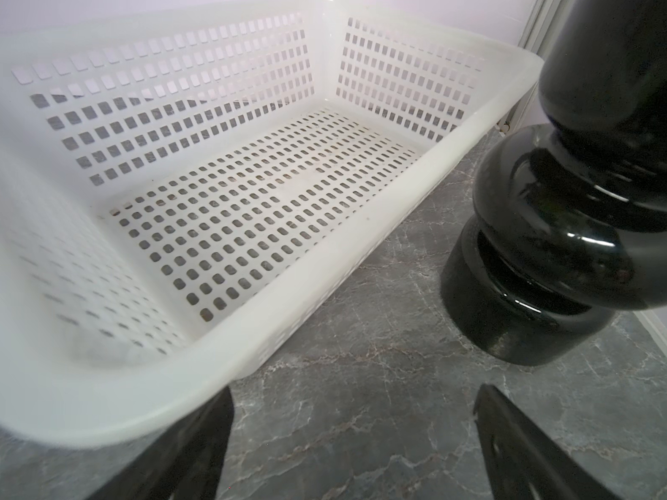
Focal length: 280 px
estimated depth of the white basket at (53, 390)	7.0 cm.
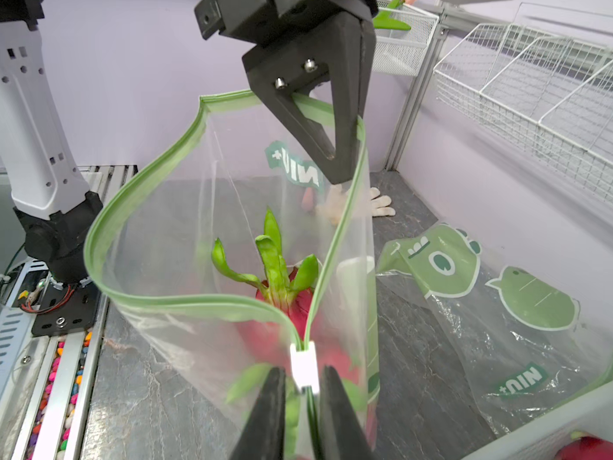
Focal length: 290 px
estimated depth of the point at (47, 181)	32.9 cm.
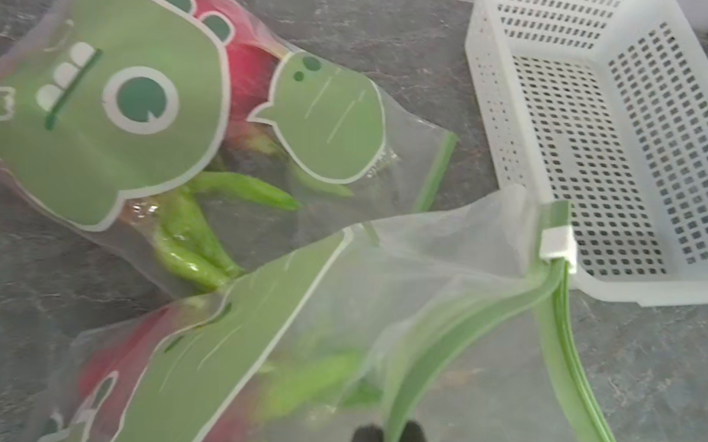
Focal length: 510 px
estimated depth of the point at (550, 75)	59.5 cm.
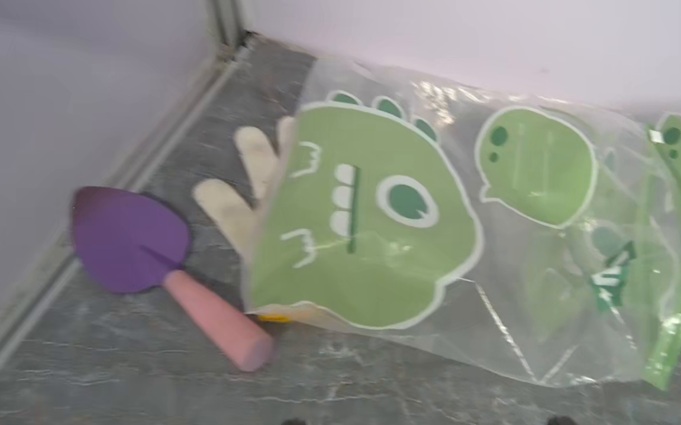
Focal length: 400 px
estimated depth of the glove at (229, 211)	37.9 cm.
